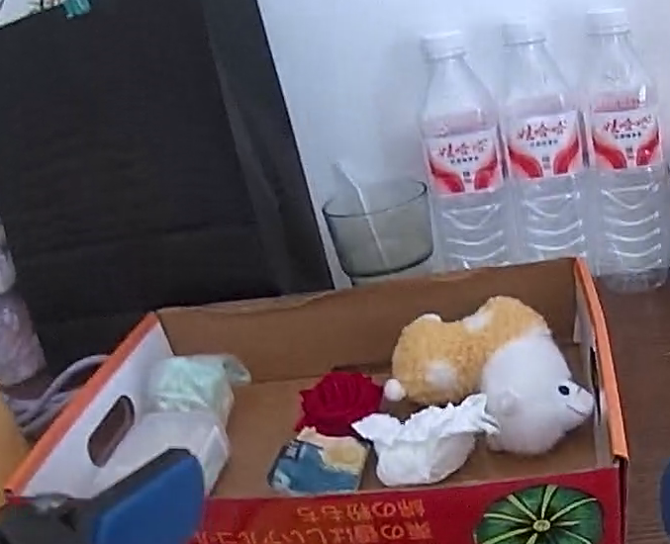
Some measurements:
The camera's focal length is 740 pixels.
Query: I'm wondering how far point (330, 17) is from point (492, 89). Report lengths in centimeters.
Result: distance from point (492, 89) to point (330, 17) is roughly 14.7 centimeters
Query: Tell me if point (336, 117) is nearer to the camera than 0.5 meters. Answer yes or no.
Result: no
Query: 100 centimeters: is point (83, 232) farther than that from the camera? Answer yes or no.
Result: no
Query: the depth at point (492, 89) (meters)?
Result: Seen from the camera, point (492, 89) lies at a depth of 0.555 meters.
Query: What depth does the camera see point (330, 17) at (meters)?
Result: Along the camera's viewing axis, point (330, 17) is 0.584 meters out.
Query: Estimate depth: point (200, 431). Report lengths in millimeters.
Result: In this image, the depth of point (200, 431) is roughly 463 millimeters.
